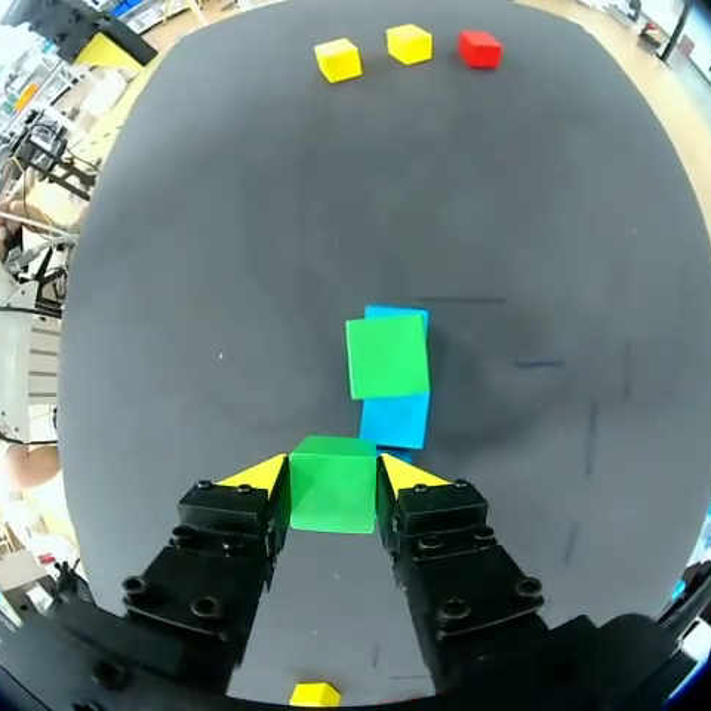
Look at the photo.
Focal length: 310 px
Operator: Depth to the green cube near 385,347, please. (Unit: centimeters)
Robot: 11.5
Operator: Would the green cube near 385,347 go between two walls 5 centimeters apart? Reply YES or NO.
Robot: YES.
